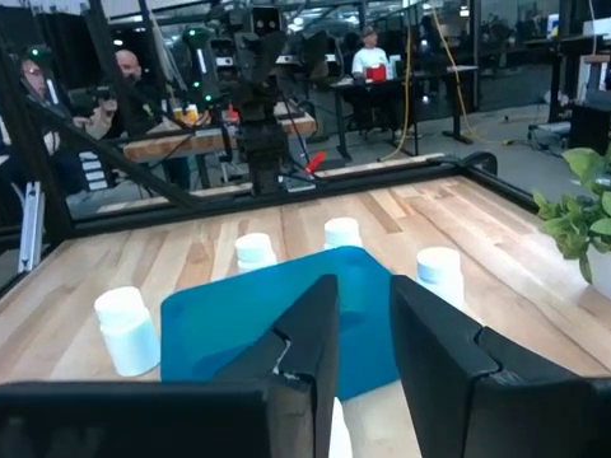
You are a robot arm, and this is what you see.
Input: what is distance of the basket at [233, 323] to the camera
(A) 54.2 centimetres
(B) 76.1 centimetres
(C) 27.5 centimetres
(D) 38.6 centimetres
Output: D
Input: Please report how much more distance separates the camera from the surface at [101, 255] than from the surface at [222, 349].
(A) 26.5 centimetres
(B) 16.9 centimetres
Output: A
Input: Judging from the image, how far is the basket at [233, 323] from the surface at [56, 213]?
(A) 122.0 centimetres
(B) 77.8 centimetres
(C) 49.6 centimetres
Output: C
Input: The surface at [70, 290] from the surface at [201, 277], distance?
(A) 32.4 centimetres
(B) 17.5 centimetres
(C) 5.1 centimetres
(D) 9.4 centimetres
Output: B
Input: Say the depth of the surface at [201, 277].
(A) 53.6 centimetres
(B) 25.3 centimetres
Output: A
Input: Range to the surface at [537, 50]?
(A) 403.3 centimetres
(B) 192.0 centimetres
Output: A
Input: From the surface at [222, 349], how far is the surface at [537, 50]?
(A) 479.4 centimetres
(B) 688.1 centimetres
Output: A
